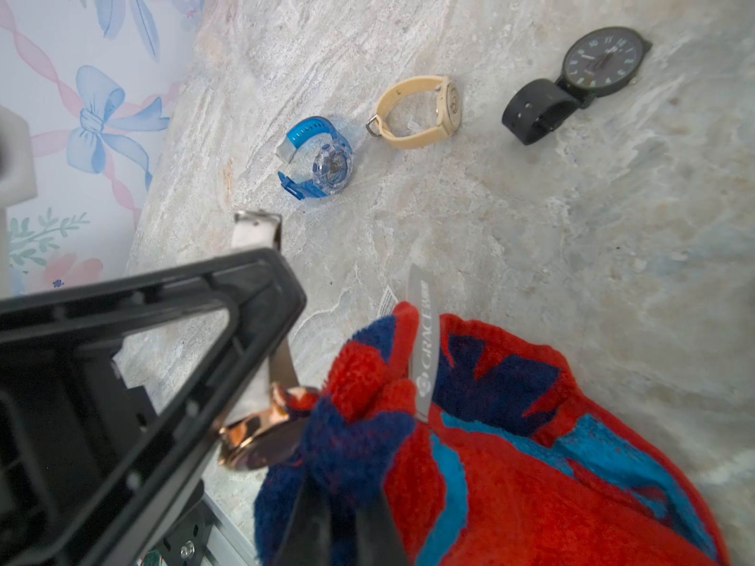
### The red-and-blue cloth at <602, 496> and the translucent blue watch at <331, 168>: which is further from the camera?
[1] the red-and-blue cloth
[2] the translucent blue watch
2

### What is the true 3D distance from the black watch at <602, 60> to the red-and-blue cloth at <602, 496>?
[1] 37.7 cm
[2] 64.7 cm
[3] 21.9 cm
3

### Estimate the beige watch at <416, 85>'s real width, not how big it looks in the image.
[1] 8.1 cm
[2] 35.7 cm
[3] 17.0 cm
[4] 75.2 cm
1

